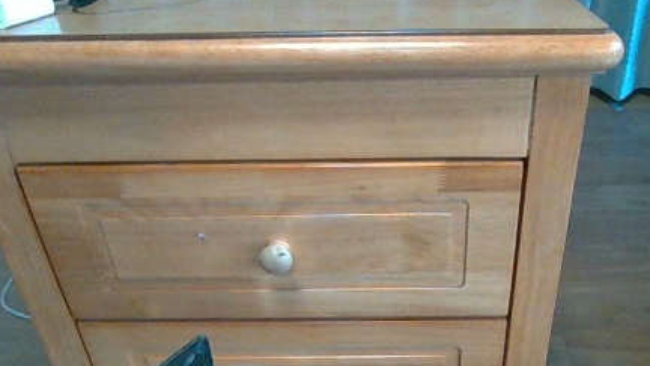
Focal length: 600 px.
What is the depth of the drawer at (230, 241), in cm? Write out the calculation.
True span ≈ 37.1 cm
Edges: (45, 243), (515, 238)
Span in the image = √((515 - 45)² + (243 - 238)²) = 470 px
Depth = focal length · true span / span in the image = 600 · 37.1 / 470 = 47.4 cm
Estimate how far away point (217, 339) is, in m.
0.53
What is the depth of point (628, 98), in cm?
161.0
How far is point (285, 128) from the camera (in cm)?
41.9
